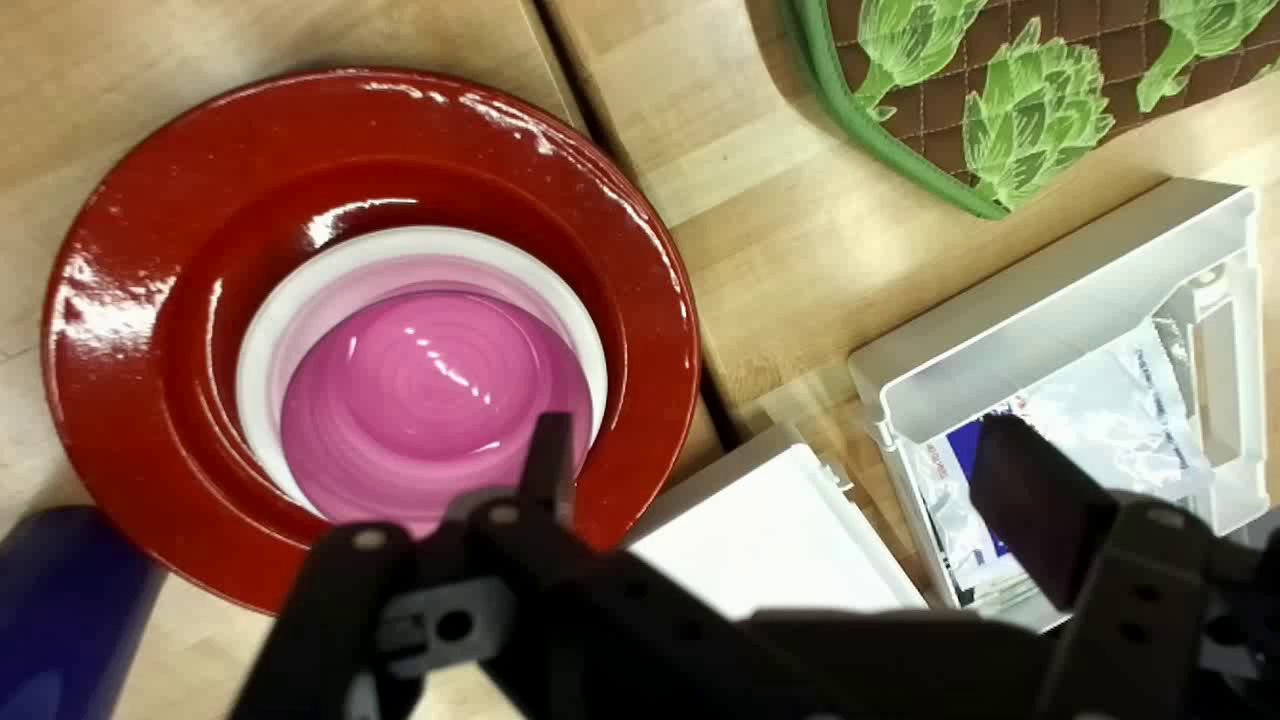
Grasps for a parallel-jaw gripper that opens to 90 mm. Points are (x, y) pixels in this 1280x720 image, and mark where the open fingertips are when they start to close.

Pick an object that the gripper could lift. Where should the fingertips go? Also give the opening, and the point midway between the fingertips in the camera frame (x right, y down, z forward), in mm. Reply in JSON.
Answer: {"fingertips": [[527, 361], [595, 325]], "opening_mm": 33, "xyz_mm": [-33, -7, 309]}

